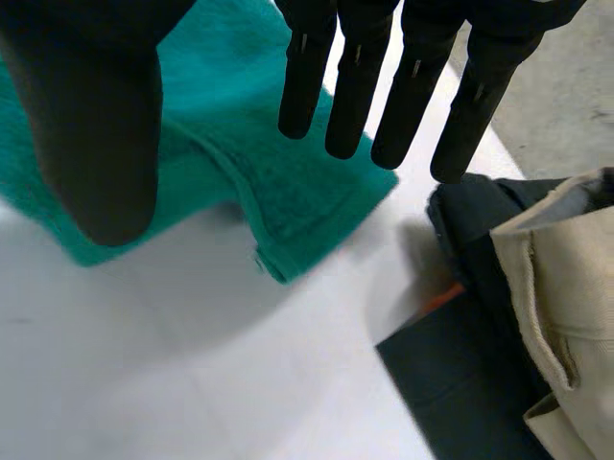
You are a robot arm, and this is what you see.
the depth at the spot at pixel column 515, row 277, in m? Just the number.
0.135
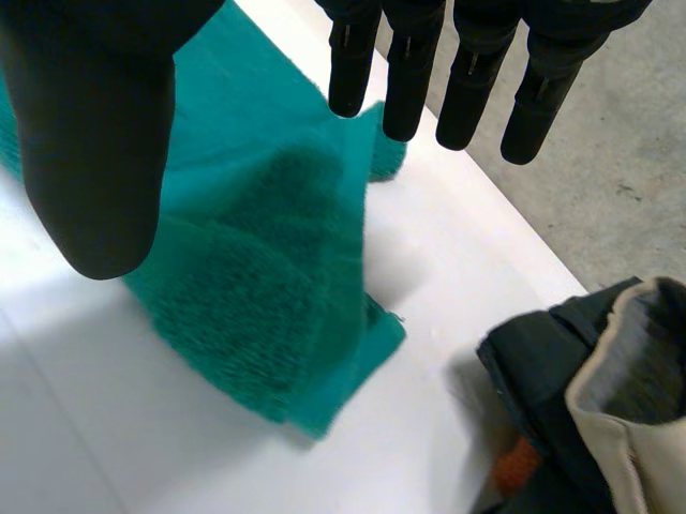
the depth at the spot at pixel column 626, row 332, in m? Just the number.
0.212
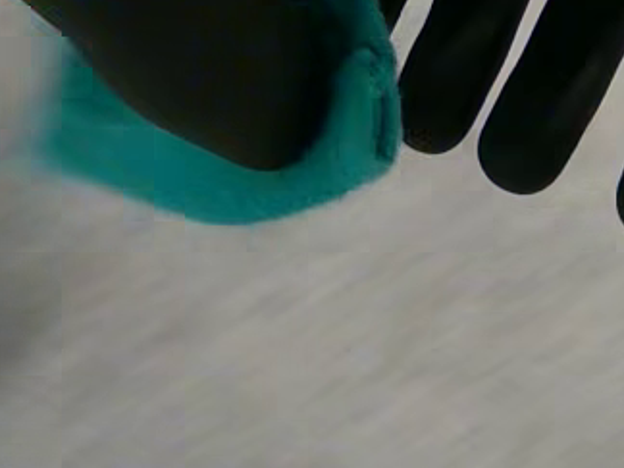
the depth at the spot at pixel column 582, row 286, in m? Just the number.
0.455
